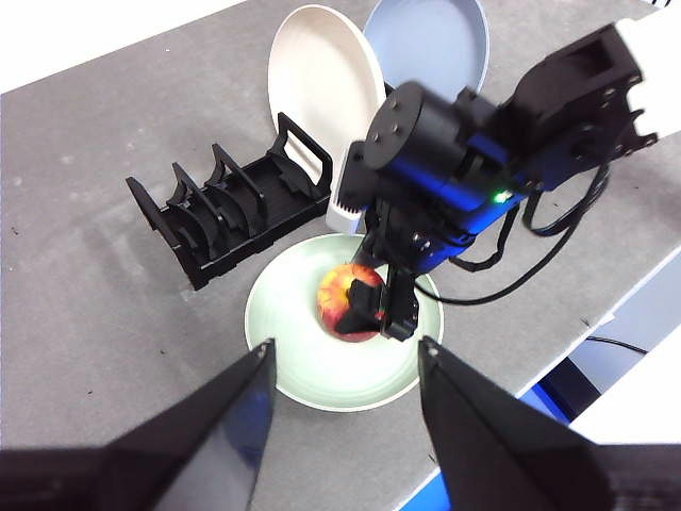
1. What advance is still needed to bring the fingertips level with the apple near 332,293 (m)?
about 0.30m
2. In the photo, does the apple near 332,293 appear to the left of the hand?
yes
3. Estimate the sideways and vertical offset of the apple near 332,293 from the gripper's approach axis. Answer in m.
0.01m to the left and 0.12m down
